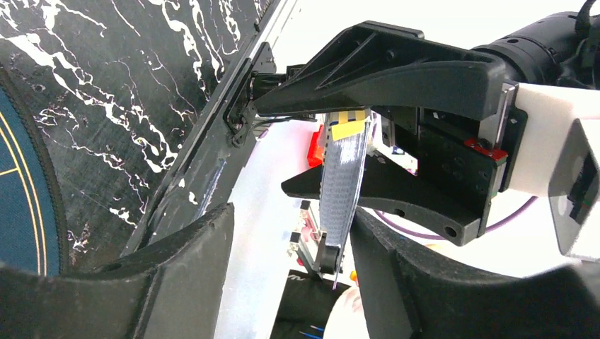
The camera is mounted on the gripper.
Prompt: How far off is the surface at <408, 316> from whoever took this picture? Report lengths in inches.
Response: About 2.8 inches from the camera.

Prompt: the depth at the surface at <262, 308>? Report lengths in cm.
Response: 73.6 centimeters from the camera.

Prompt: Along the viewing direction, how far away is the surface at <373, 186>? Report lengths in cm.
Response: I'd estimate 19.9 centimeters.

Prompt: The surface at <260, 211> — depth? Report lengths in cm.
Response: It's 65.2 centimeters away.

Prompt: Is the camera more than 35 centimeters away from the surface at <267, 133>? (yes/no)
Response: Yes.

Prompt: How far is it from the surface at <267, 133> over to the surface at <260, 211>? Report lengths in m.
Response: Best guess: 0.165 meters.

